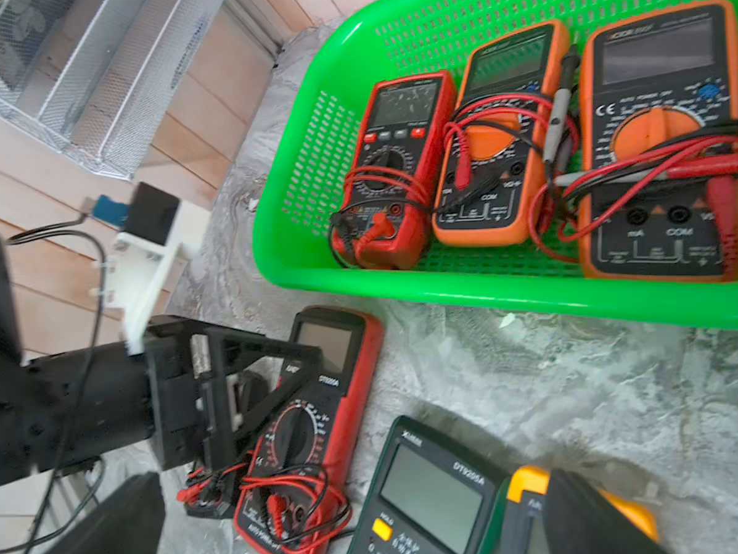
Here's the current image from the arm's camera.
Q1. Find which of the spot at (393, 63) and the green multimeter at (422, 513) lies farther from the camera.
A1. spot at (393, 63)

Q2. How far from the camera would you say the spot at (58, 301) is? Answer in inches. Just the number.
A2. 22.6

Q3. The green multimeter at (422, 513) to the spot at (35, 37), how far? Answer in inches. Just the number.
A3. 24.5

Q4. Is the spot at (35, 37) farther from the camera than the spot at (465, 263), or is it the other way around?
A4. spot at (35, 37)

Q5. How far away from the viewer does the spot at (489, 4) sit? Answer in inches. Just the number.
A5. 13.5

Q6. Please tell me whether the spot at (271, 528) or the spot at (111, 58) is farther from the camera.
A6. spot at (111, 58)

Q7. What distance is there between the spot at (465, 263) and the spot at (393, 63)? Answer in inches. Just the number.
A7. 8.5

